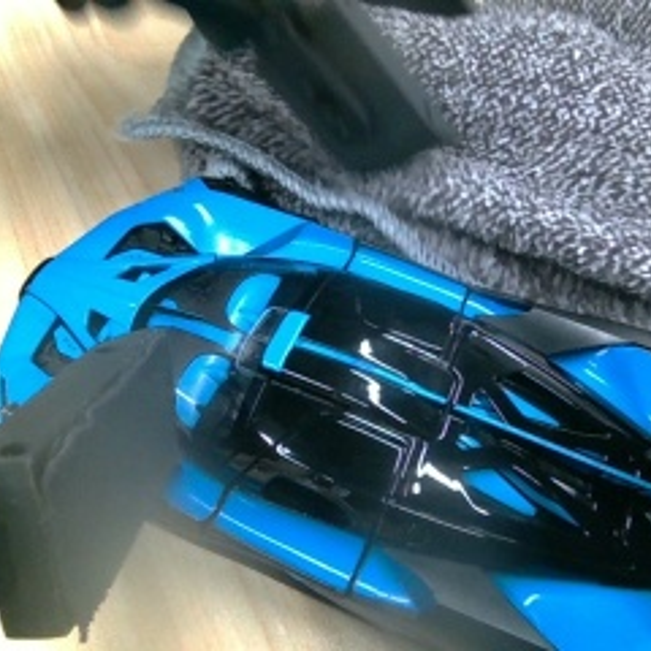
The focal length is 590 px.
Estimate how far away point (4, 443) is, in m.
0.061
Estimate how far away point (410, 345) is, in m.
0.106
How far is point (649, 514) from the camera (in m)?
0.091
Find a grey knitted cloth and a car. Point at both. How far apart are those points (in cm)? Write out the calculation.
Grey knitted cloth: at (600, 204), depth ≈ 13.1 cm
Car: at (416, 413), depth ≈ 10.0 cm
Difference across the image ≈ 6.1 cm
Depth difference = 13.1 - 10.0 = 3.1 cm
Total distance = sqrt(difference across the image^2 + depth difference^2) = sqrt(6.1^2 + 3.1^2) = 6.8 cm
